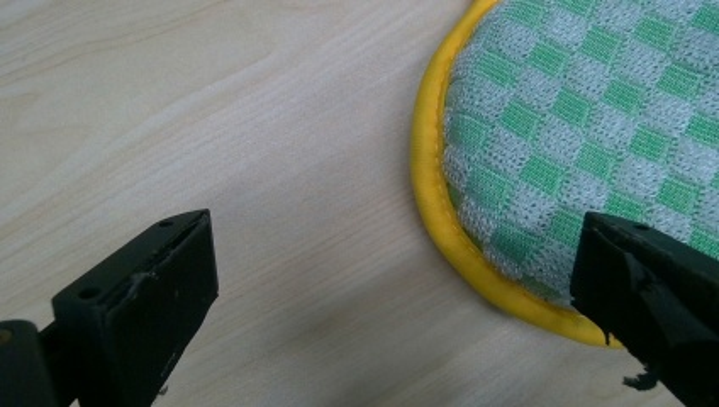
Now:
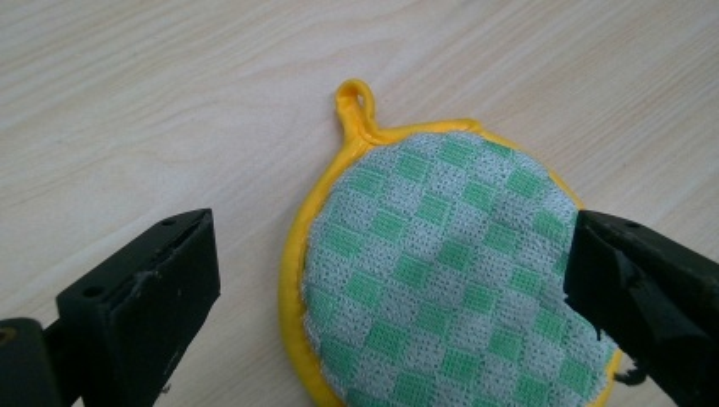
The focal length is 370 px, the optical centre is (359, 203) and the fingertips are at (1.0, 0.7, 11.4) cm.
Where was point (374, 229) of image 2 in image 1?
[531, 61]
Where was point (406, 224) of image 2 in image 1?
[568, 58]
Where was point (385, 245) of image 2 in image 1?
[544, 77]
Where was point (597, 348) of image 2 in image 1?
out of view
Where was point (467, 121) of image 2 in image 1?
out of view
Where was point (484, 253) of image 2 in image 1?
[657, 96]
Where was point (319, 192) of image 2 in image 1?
[461, 32]
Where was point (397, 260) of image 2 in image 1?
[557, 94]
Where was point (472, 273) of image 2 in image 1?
[641, 117]
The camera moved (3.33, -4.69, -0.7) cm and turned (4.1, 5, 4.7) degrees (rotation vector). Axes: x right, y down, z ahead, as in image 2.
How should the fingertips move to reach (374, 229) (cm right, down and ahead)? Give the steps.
Same point in image 1: (531, 61)
Lens distortion: small
Without the rotation = (531, 61) rotated by (-4.1, -5, -4.7) degrees = (479, 83)
Shift in y = 83 − 229 = -146 px
Pixels from centre = 83 − 203 = -120 px
Depth = (focal length × move down − pixels from centre × move ahead) / shift = (370 × (-4.69) − (-120) × (-0.7)) / (-146) = (-1735.3 − 84) / (-146) = -1819.3 / (-146) = 12.5 cm
Right of the camera = (x − centre x) × depth / focal length = (374 − 359) × 12.5 / 370 = 0.5 cm
Down from the camera = (y − centre y) × depth / focal length = (229 − 203) × 12.5 / 370 = 0.9 cm
From the fingertips = (right, down, depth) − fingertips = (0.5, 0.9, 12.5) − (1.0, 0.7, 11.4) = (-0.5, 0.2, 1.1) cm
Between the fingers? maybe
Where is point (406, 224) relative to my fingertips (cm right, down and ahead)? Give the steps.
Same point in image 1: (568, 58)
Lens distortion: small
Without the rotation = (568, 58) rotated by (-4.1, -5, -4.7) degrees = (512, 79)
Shift in y = 79 − 224 = -145 px
Pixels from centre = 79 − 203 = -124 px
Depth = (focal length × move down − pixels from centre × move ahead) / shift = (370 × (-4.69) − (-124) × (-0.7)) / (-145) = (-1735.3 − 86.8) / (-145) = -1822.1 / (-145) = 12.6 cm
Right of the camera = (x − centre x) × depth / focal length = (406 − 359) × 12.6 / 370 = 1.6 cm
Down from the camera = (y − centre y) × depth / focal length = (224 − 203) × 12.6 / 370 = 0.7 cm
From the fingertips = (right, down, depth) − fingertips = (1.6, 0.7, 12.6) − (1.0, 0.7, 11.4) = (0.6, 0.0, 1.2) cm
Between the fingers? maybe
